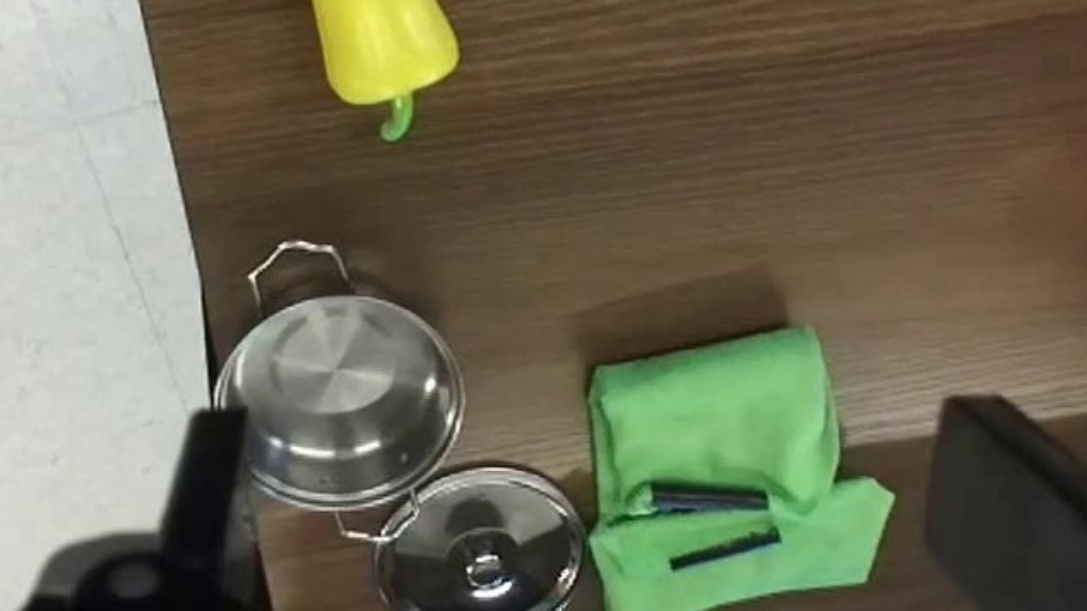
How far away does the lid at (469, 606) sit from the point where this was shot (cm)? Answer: Estimated at 59.8 cm.
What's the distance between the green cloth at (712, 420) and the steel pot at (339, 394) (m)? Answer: Best guess: 0.161 m.
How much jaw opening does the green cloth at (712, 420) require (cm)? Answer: Around 10.9 cm across.
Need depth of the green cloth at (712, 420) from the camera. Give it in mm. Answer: 541 mm.
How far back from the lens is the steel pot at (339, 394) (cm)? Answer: I'd estimate 54.2 cm.
